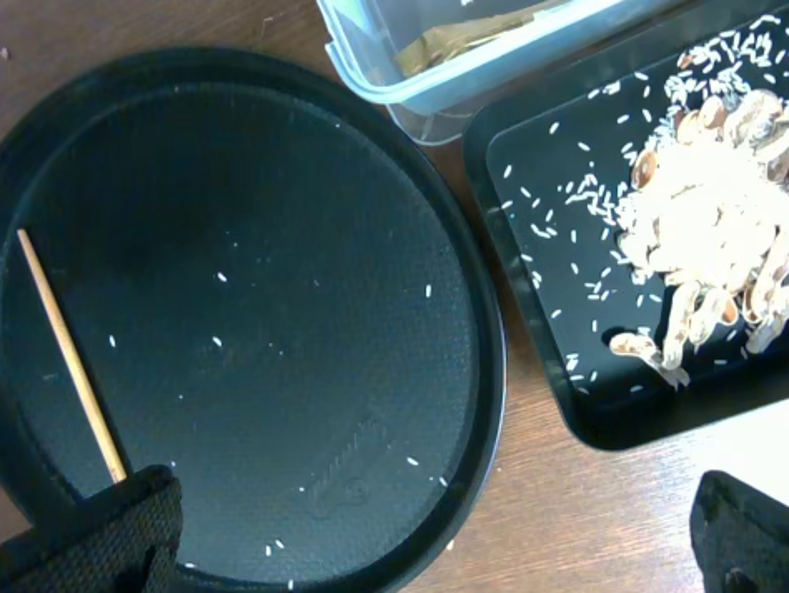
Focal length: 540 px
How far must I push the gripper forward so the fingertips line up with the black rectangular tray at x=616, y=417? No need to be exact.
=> Approx. 18 cm.
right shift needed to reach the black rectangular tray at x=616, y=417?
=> yes
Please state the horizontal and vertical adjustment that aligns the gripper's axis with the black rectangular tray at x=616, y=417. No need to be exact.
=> 10 cm right; 12 cm down.
